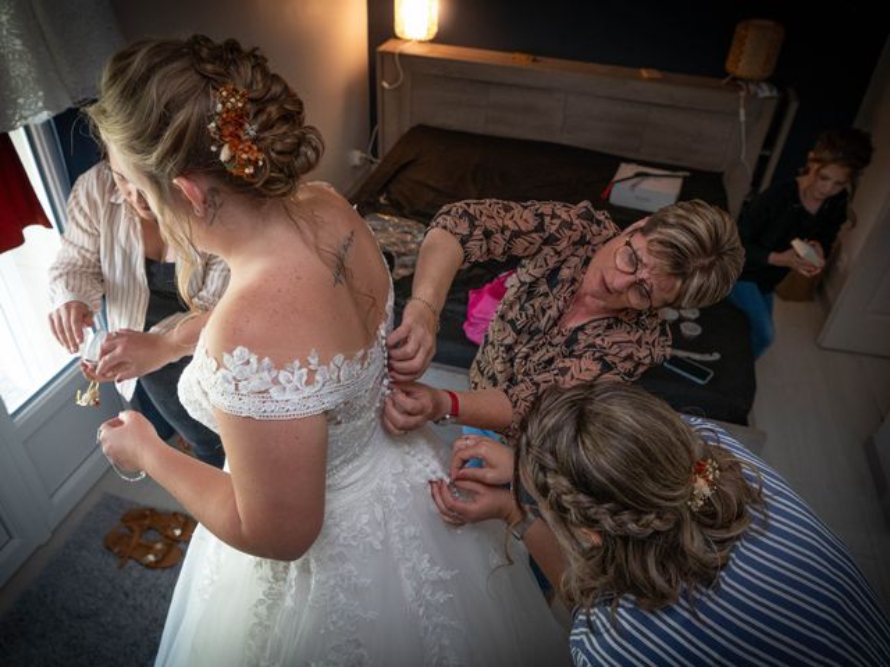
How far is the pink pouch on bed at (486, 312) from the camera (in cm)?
213.7
